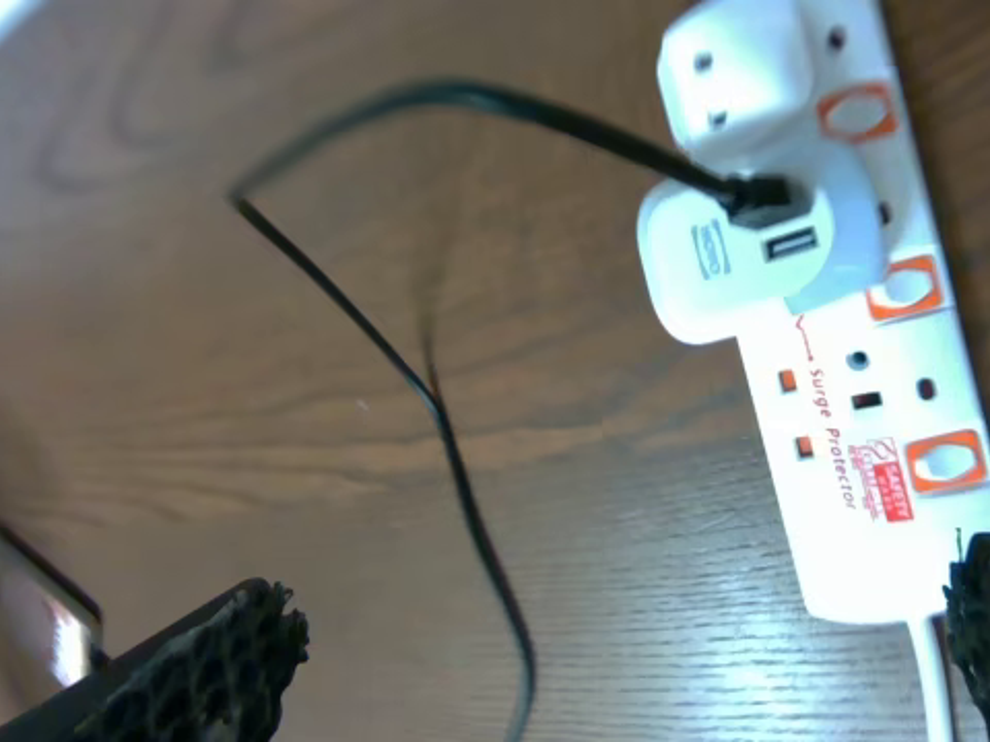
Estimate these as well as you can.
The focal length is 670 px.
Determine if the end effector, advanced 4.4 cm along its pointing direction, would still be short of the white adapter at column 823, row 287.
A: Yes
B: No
A
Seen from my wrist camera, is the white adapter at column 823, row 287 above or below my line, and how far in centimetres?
1.6 cm up
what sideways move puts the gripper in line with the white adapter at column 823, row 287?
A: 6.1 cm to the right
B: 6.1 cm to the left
A
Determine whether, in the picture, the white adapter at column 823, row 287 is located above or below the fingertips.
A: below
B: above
B
